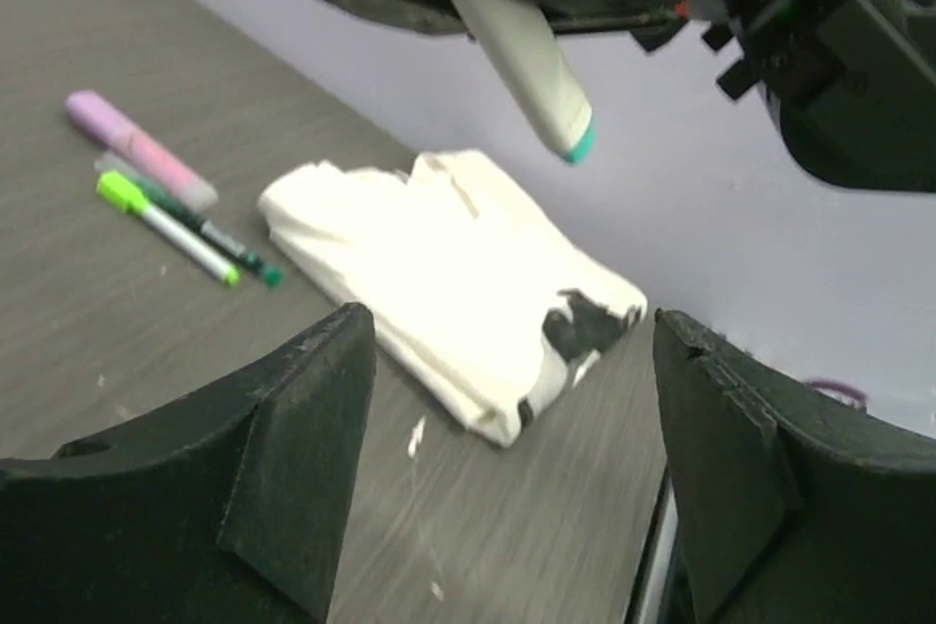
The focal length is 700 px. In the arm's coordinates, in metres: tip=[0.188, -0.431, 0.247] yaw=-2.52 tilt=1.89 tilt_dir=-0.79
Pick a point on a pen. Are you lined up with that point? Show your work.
Pen: at (116, 188)
Going straight down, the gripper lands at: (514, 325)
Error right in the picture: about -0.184 m
Error up in the picture: about 0.265 m
Picture right, in the arm's axes = (cos(yaw), sin(yaw)) = (cos(-2.52), sin(-2.52)) = (-0.813, -0.582)
Picture up, in the arm's axes = (-sin(yaw), cos(yaw)) = (0.582, -0.813)
Move = error right * picture right + error up * picture up = -0.184 * (-0.813, -0.582) + 0.265 * (0.582, -0.813) = (0.304, -0.108) m
Goal = tip + move = (0.188, -0.431) + (0.304, -0.108) = (0.492, -0.539) m
Distance to move = sqrt(0.304^2 + (-0.108)^2) = 0.323 m
Lined up (within 0.02 m)? 0.323 >= 0.02, so no
